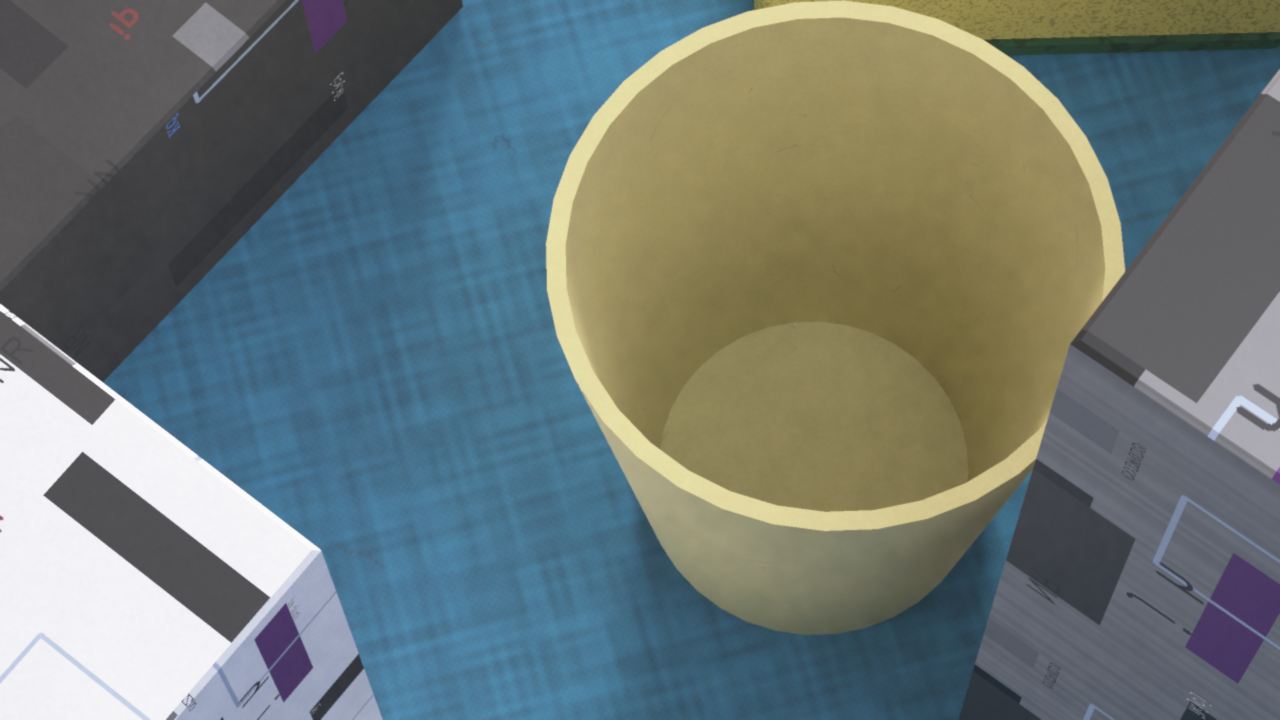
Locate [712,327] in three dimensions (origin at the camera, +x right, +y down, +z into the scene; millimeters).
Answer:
(13, -6, 567)

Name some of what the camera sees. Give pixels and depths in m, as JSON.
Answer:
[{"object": "cup", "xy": [826, 298], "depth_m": 0.570}]

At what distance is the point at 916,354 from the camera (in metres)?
0.573

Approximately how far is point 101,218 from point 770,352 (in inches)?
4.97

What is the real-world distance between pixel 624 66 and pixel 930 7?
0.062 meters

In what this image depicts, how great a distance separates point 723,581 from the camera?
20.88 inches

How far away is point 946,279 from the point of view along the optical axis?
54.6cm

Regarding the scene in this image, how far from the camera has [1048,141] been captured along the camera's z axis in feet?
1.611

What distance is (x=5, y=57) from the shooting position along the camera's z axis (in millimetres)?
536

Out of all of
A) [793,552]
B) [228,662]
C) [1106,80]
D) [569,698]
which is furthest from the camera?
[1106,80]

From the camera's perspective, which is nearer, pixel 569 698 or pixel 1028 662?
pixel 1028 662

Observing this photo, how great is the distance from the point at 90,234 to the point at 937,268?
0.148 meters

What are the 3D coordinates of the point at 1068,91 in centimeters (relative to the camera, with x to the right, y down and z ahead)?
(8.3, -5.2, 59.9)

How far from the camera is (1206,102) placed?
0.597 metres

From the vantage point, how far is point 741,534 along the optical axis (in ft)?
1.573

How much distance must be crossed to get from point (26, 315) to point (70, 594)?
5.71 inches

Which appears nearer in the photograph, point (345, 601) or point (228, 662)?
point (228, 662)

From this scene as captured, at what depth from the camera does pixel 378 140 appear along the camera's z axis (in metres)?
0.598
